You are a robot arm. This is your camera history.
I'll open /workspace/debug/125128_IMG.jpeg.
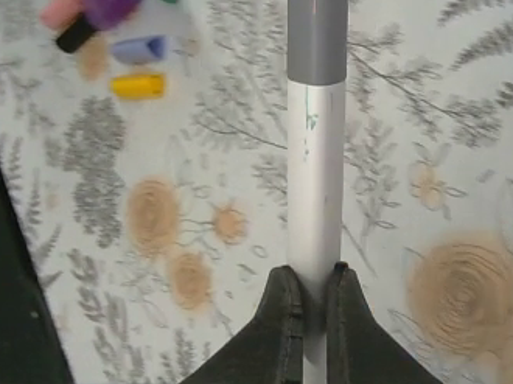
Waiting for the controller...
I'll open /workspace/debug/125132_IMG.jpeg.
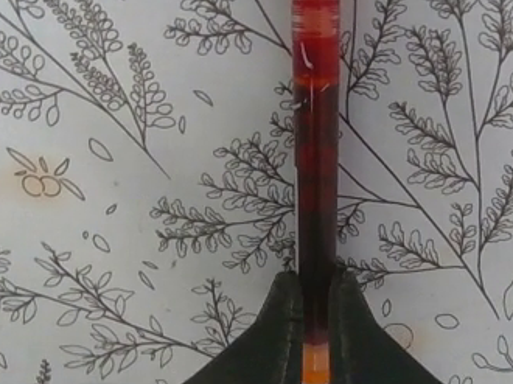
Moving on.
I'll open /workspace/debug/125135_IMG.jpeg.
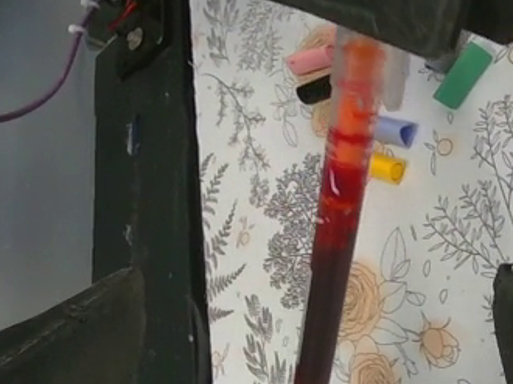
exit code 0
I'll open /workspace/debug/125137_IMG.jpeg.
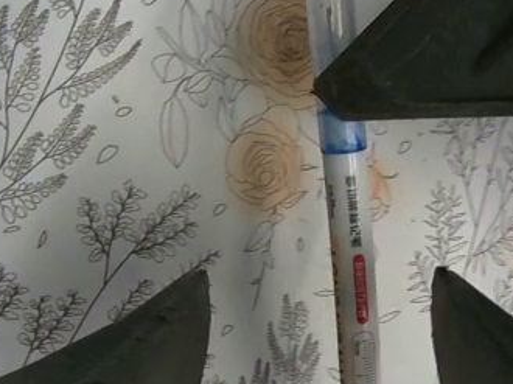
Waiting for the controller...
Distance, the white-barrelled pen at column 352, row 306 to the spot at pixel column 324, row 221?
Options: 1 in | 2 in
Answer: 2 in
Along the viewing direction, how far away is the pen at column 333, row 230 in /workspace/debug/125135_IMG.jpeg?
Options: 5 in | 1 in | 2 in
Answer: 5 in
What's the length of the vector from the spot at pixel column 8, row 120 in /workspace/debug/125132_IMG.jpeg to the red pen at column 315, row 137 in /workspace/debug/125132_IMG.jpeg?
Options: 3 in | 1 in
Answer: 3 in
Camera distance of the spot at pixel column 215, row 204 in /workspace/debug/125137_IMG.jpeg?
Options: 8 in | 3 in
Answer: 8 in
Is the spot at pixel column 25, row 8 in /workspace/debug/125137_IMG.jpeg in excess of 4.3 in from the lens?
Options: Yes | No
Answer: Yes
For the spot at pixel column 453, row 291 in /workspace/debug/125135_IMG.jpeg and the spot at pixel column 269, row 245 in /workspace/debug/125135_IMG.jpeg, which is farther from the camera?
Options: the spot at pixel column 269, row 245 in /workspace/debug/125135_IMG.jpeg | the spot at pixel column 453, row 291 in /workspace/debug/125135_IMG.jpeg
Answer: the spot at pixel column 269, row 245 in /workspace/debug/125135_IMG.jpeg
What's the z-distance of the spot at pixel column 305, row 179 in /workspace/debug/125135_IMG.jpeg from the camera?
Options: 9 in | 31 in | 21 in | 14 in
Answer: 14 in
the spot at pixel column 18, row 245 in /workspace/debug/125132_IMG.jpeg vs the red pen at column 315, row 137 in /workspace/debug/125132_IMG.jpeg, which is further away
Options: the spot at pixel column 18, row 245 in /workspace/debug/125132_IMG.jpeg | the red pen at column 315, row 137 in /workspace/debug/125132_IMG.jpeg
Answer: the spot at pixel column 18, row 245 in /workspace/debug/125132_IMG.jpeg
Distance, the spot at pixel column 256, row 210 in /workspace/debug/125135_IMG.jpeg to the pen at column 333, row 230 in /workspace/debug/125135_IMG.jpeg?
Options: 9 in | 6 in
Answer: 9 in
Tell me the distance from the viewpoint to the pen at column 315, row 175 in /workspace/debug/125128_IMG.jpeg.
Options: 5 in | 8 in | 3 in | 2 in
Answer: 5 in
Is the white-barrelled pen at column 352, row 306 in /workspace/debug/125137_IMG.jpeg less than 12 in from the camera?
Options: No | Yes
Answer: Yes
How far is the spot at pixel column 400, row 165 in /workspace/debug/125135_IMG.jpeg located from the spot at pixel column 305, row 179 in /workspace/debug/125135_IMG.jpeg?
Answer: 3 in
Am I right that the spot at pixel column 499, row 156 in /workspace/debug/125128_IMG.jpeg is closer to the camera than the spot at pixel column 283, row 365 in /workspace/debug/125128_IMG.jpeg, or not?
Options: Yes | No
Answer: No
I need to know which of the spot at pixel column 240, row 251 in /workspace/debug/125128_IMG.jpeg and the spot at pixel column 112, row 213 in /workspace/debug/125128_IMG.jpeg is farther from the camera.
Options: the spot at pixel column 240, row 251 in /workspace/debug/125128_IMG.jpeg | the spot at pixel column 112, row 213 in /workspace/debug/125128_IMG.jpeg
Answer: the spot at pixel column 112, row 213 in /workspace/debug/125128_IMG.jpeg
